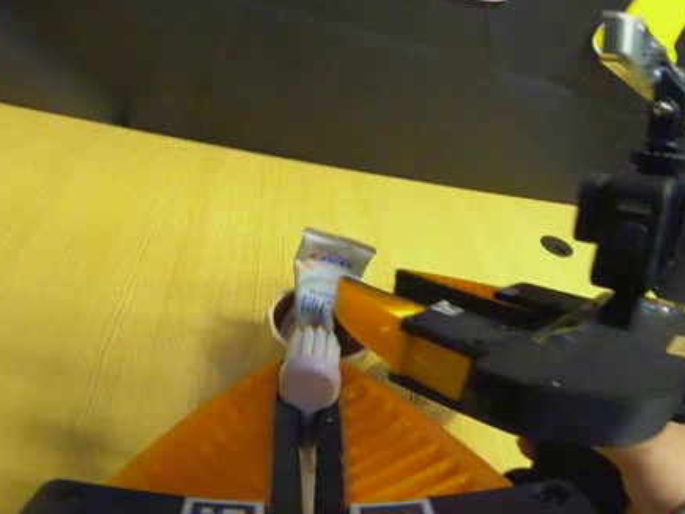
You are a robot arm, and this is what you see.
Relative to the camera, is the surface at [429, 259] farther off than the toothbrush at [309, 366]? Yes
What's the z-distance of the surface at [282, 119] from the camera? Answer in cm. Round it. Depth: 62 cm.
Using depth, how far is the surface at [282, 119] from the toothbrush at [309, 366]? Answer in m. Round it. The distance is about 0.55 m.
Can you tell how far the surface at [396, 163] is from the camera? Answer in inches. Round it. Roughly 27 in from the viewpoint.
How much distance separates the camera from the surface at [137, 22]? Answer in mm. It's about 490 mm away.
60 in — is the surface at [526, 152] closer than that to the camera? Yes
